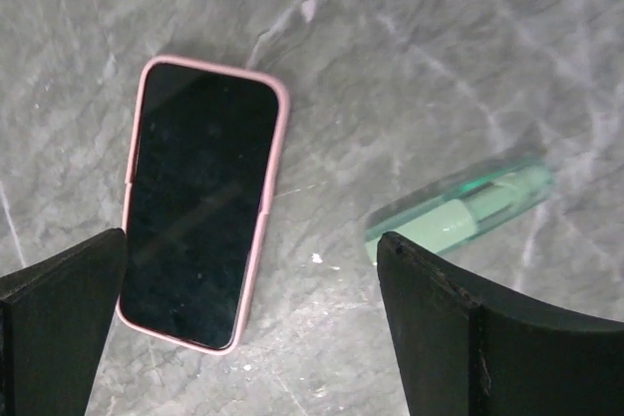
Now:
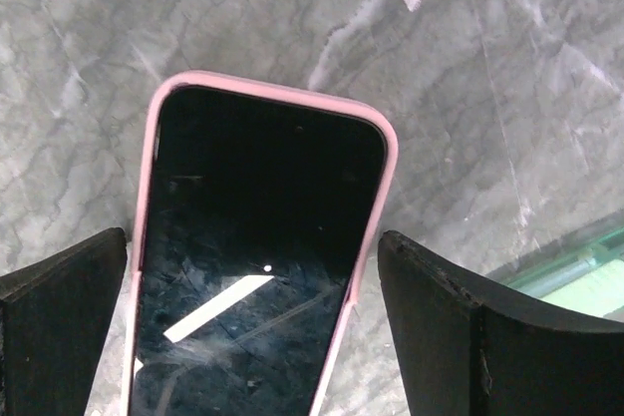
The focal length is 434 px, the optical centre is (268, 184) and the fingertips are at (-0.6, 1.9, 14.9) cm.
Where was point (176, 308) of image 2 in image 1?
[155, 213]
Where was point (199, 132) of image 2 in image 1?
[169, 91]
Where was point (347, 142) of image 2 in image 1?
[255, 97]
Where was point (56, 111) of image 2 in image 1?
[99, 80]
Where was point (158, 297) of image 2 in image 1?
[141, 203]
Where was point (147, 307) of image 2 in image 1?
[134, 211]
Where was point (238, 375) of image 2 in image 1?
[191, 269]
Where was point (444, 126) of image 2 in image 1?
[334, 98]
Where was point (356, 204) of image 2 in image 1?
[263, 141]
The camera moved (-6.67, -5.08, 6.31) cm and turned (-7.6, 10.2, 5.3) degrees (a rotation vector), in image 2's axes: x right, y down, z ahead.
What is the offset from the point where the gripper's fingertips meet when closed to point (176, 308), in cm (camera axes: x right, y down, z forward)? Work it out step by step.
Match in image 1: (155, 213)
Lens distortion: small
Without the rotation = (155, 213) rotated by (7.6, -10.2, -5.3) degrees = (69, 170)
Parallax in y = 170 - 308 = -138 px
Pixels from centre = 170 - 184 = -14 px
Depth = (focal length · move down - pixels from centre · move ahead) / parallax = (434 · (-5.08) - (-14) · 6.31) / (-138) = (-2204.72 - (-88.34)) / (-138) = -2116.38 / (-138) = 15.3 cm
Right of the camera = (x - centre x) · depth / focal length = (176 - 268) · 15.3 / 434 = -3.2 cm
Down from the camera = (y - centre y) · depth / focal length = (308 - 184) · 15.3 / 434 = 4.4 cm
From the fingertips = (right, down, depth) - fingertips = (-3.2, 4.4, 15.3) - (-0.6, 1.9, 14.9) = (-2.6, 2.5, 0.4) cm
Would closing now pinch that exact spot? no
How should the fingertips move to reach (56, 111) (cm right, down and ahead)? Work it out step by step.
Match in image 1: (99, 80)
Lens distortion: small
Without the rotation = (99, 80) rotated by (7.6, -10.2, -5.3) degrees = (-21, 26)
Parallax in y = 26 - 111 = -85 px
Pixels from centre = 26 - 184 = -158 px
Depth = (focal length · move down - pixels from centre · move ahead) / parallax = (434 · (-5.08) - (-158) · 6.31) / (-85) = (-2204.72 - (-996.98)) / (-85) = -1207.74 / (-85) = 14.2 cm
Right of the camera = (x - centre x) · depth / focal length = (56 - 268) · 14.2 / 434 = -6.9 cm
Down from the camera = (y - centre y) · depth / focal length = (111 - 184) · 14.2 / 434 = -2.4 cm
From the fingertips = (right, down, depth) - fingertips = (-6.9, -2.4, 14.2) - (-0.6, 1.9, 14.9) = (-6.3, -4.3, -0.7) cm
Would closing now pinch that exact spot? no
